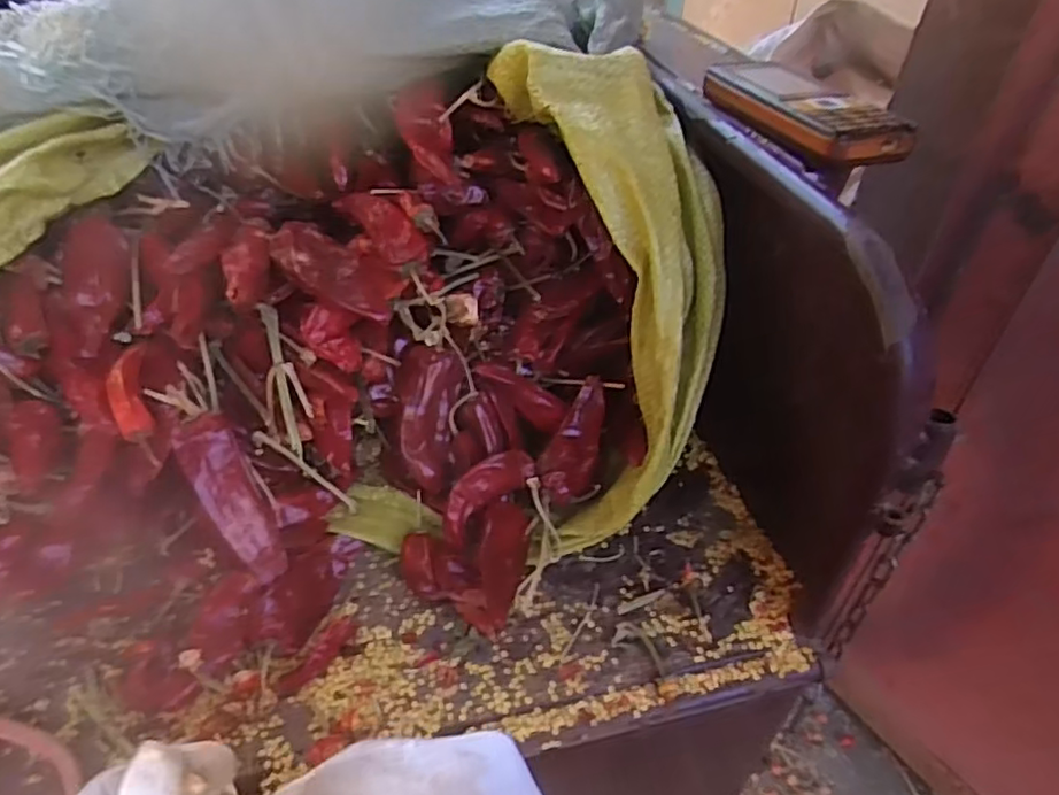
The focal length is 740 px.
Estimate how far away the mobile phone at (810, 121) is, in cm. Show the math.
Edges: (705, 71), (908, 155)
Real span across the line of sight ≈ 12.9 cm
Span in pixels = √((908 - 705)² + (155 - 71)²) = 220 px
Distance = focal length × real span / span in pixels = 740 × 12.9 / 220 = 43.4 cm
